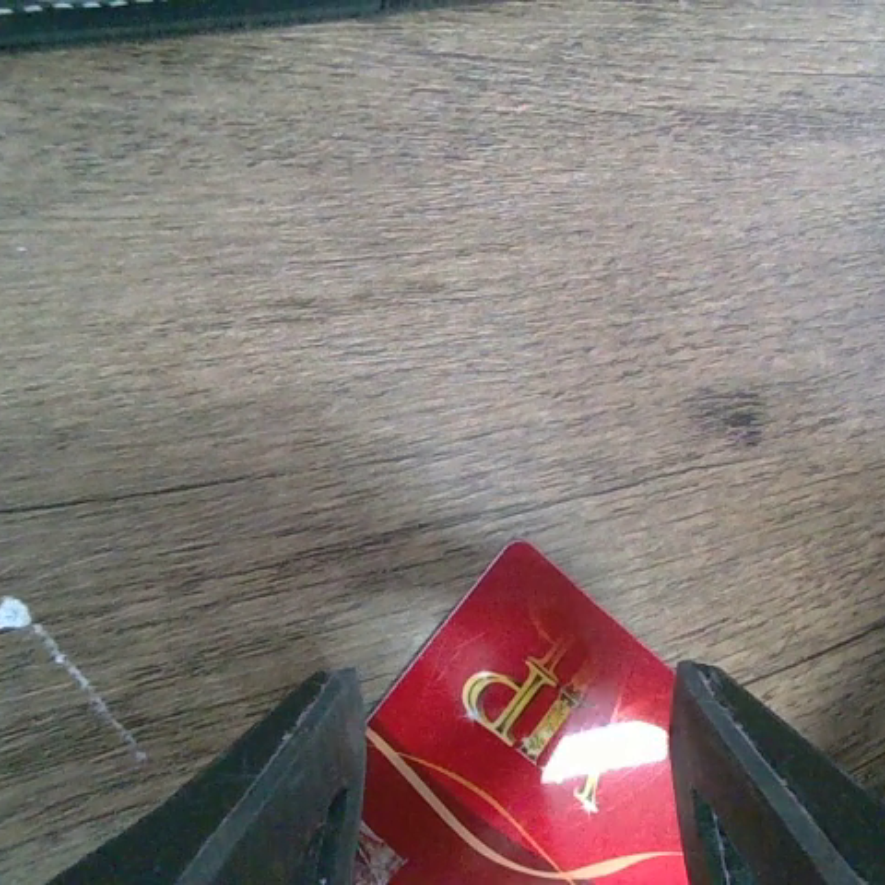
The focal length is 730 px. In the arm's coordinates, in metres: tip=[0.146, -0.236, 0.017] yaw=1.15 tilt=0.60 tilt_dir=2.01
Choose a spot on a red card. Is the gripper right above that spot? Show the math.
Red card: at (520, 769)
Going straight down, the gripper lands at: (490, 689)
Gap right in the image ≈ 0.004 m
Gap up in the image ≈ -0.012 m
Image right, in the arm's axes = (cos(yaw), sin(yaw)) = (cos(1.15), sin(1.15)) = (0.408, 0.913)
Image up, in the arm's axes = (-sin(yaw), cos(yaw)) = (-0.913, 0.408)
Move = gap right × image right + gap up × image up = 0.004 × (0.408, 0.913) + (-0.012) × (-0.913, 0.408) = (0.013, -0.001) m
Target = tip + move = (0.146, -0.236) + (0.013, -0.001) = (0.159, -0.237) m
Length of the move = √(0.013² + (-0.001)²) = 0.013 m
Lined up (within 0.02 m)? 0.013 < 0.02, so yes
